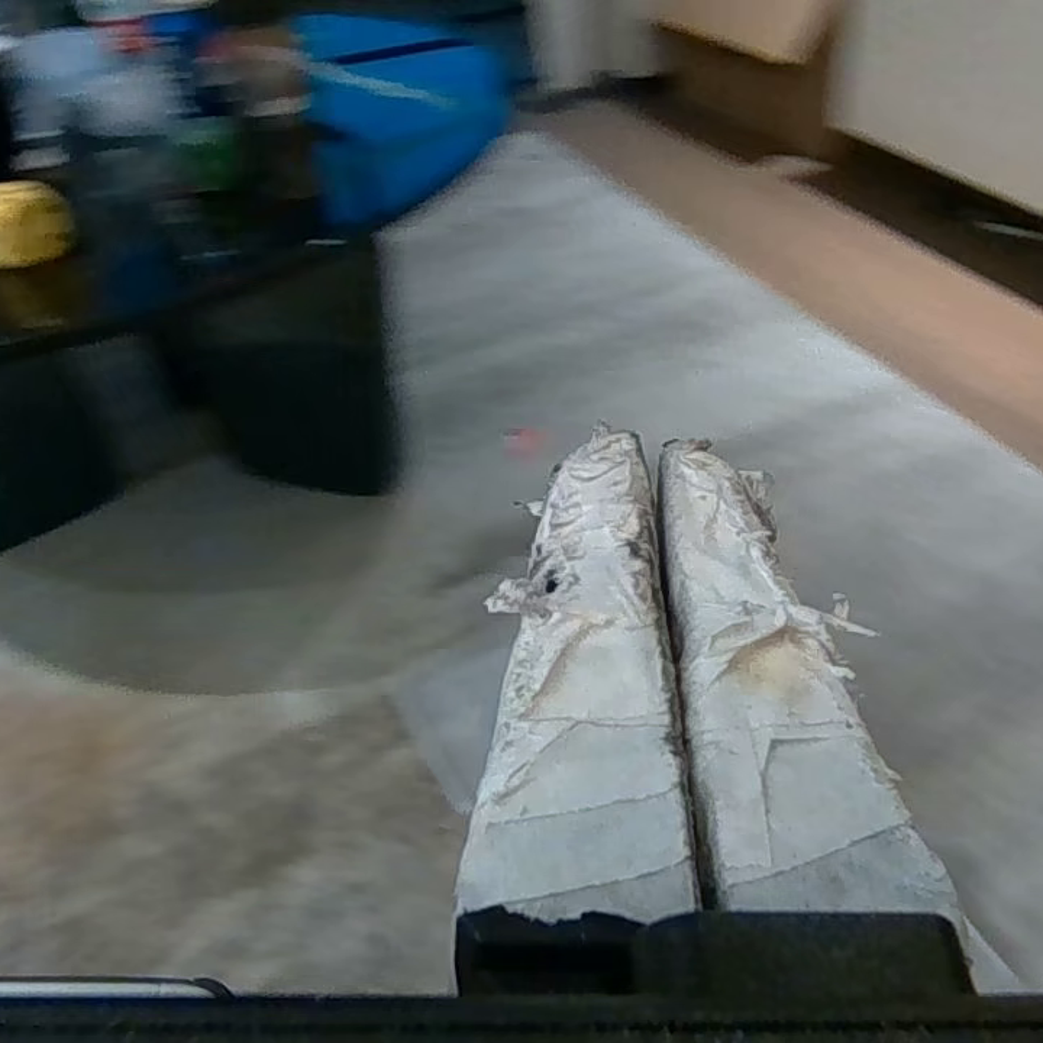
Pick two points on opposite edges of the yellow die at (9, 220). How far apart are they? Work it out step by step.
Real size ≈ 6.1 cm
Edge pixels: (4, 183), (16, 266)
Size in pixels = √((16 - 4)² + (266 - 183)²) = 84 px
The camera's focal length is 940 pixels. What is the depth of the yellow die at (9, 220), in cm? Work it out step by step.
Distance from the camera = focal length × real size / size in pixels = 940 × 6.1 / 84 = 68.3 cm
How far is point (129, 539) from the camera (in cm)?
113.6
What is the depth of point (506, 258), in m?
1.645
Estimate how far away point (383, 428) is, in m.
1.082
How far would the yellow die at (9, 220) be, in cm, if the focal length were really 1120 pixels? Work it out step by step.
Distance from the camera = focal length × real size / size in pixels = 1120 × 6.1 / 84 = 81.3 cm
